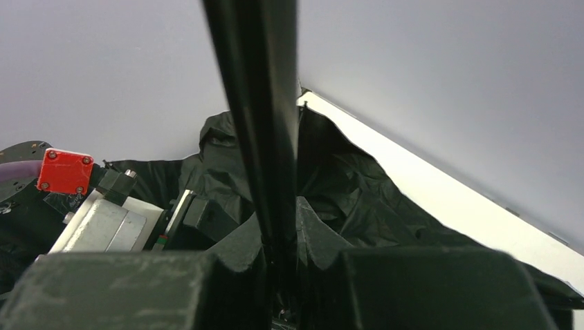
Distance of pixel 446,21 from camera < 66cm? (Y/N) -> Y
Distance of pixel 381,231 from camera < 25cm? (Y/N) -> N
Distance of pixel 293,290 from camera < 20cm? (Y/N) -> Y
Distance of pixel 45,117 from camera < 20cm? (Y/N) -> N
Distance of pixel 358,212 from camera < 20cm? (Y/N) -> N
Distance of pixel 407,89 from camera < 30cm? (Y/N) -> N
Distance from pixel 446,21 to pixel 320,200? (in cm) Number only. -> 31.0
